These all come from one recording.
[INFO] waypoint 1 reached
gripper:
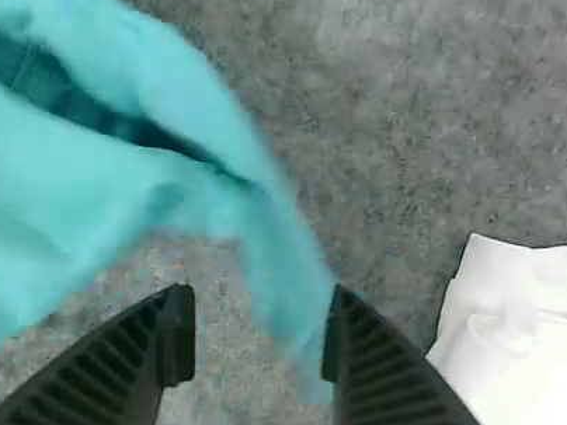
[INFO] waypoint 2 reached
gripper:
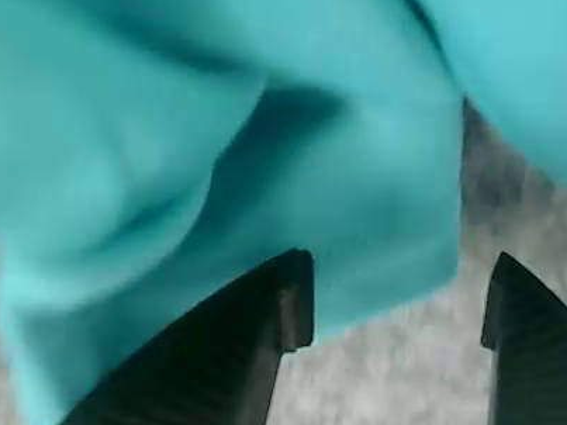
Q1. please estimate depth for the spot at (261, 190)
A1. 145 millimeters

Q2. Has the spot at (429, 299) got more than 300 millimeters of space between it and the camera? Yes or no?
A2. no

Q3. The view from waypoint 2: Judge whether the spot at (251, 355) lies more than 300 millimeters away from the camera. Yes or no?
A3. no

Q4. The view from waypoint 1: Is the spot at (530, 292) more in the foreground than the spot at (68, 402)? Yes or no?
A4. no

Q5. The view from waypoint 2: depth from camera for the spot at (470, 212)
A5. 149 millimeters

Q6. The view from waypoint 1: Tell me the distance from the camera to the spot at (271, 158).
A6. 228 millimeters

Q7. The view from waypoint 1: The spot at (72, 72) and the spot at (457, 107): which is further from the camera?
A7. the spot at (457, 107)

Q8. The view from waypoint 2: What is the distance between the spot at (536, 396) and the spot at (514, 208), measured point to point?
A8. 68 millimeters

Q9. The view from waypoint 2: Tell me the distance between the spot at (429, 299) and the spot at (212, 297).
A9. 66 millimeters

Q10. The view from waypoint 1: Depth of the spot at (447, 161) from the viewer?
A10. 243 millimeters

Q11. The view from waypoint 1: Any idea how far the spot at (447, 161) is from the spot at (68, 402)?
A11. 181 millimeters

